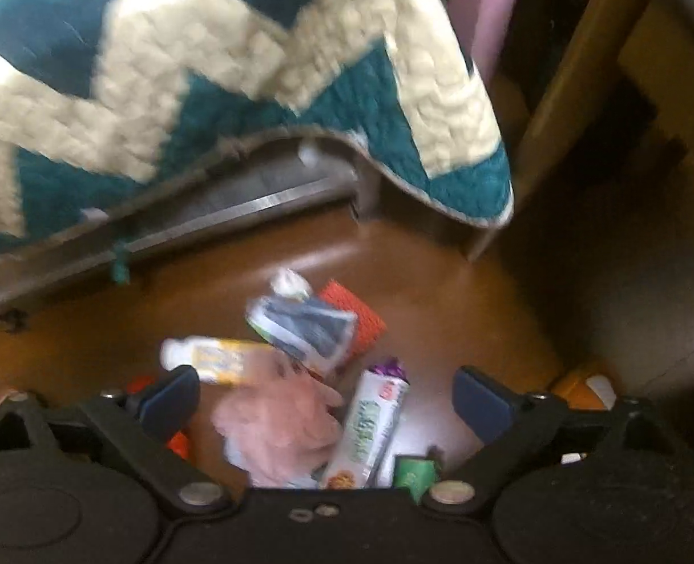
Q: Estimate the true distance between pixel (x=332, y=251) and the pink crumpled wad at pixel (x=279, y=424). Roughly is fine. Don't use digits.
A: Twenty-three centimetres
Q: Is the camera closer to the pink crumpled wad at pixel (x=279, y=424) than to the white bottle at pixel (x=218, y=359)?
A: Yep
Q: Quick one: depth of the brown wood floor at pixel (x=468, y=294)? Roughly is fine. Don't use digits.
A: Fifty centimetres
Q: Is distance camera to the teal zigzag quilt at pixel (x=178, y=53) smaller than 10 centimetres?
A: Nope
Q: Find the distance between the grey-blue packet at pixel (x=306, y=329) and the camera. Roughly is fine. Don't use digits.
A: Forty-three centimetres
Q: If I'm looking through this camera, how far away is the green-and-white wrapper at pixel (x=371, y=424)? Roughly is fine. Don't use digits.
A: Forty centimetres
